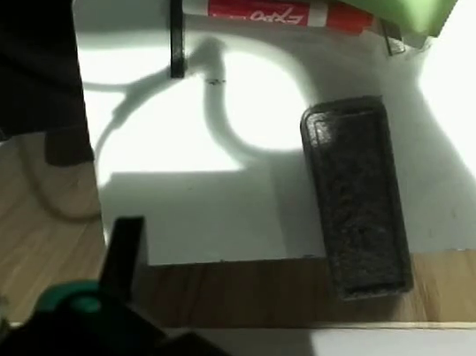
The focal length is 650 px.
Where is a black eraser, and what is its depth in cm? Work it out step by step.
Position in the image: (357, 198)
Endpoints: (339, 100), (372, 297)
Size in the image = sqrt((372 - 339)^2 + (297 - 100)^2) = 200 px
Physical size ≈ 13.6 cm
Depth = focal length * physical size / size in the image = 650 * 13.6 / 200 = 44.2 cm
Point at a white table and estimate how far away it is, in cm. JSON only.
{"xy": [211, 215], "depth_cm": 46.5}
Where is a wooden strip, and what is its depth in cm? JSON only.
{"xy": [219, 294], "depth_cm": 73.5}
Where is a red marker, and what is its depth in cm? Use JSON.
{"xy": [264, 10], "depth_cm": 42.1}
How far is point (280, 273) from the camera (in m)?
0.760
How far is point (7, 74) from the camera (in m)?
0.519
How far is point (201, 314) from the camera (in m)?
0.709
